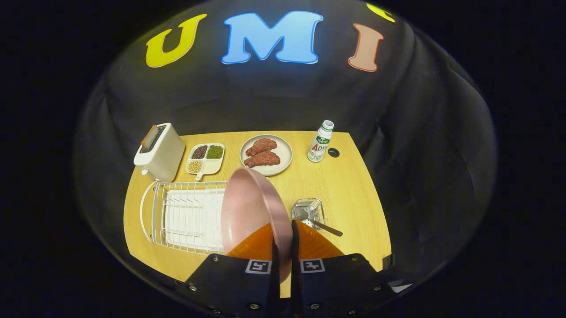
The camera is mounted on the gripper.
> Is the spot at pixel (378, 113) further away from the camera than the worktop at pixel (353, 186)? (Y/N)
Y.
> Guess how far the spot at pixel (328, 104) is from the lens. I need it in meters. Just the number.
0.557
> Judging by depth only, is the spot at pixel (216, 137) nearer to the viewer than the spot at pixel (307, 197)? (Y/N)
N.
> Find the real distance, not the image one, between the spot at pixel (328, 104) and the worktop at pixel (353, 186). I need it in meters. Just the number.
0.400
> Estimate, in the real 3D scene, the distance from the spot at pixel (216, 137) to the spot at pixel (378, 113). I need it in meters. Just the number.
0.846
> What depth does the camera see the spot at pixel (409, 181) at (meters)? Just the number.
0.565
